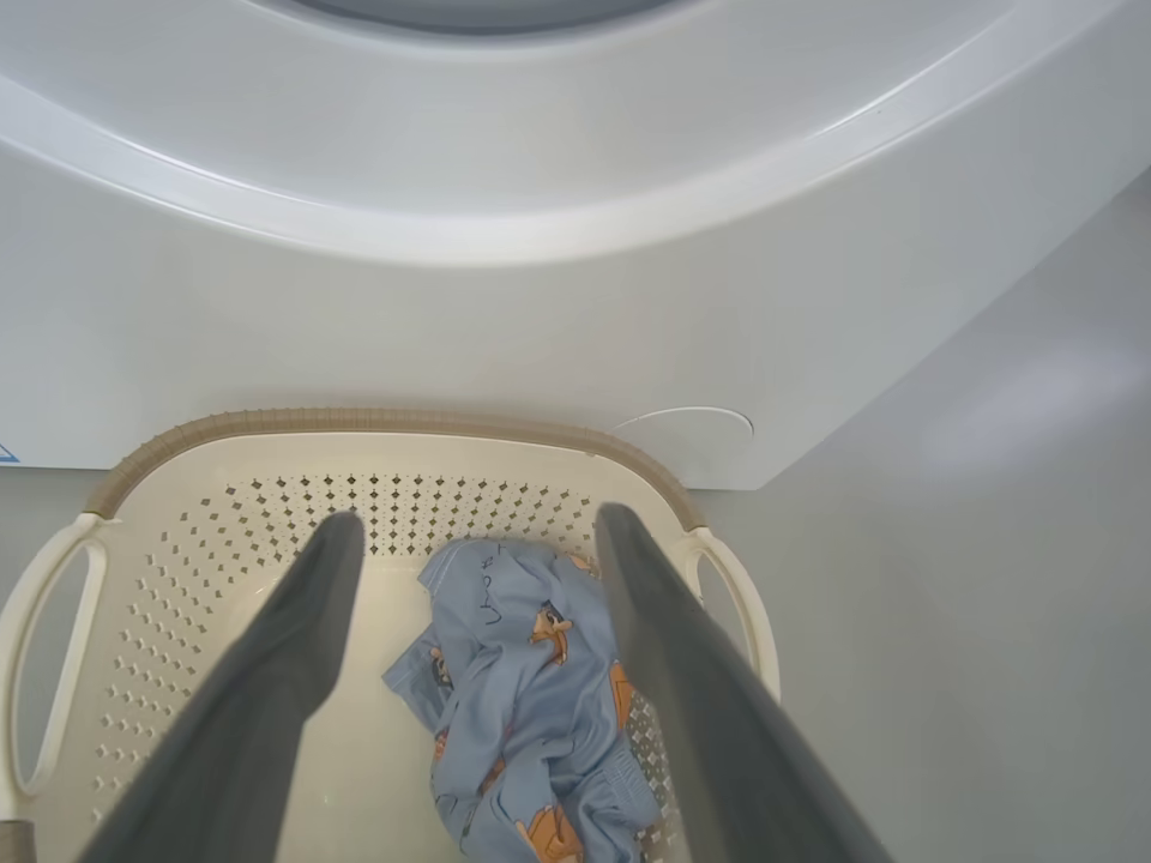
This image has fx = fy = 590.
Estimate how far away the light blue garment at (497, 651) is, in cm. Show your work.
Actual size ~ 14.9 cm
Edge pixels: (468, 539), (539, 813)
Size in pixels = sqrt((539 - 468)**2 + (813 - 539)**2) = 283 px
Depth = focal length * actual size / size in pixels = 590 * 14.9 / 283 = 31.1 cm
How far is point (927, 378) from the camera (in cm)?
60.8
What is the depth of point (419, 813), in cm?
30.8
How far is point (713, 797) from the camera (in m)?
0.07
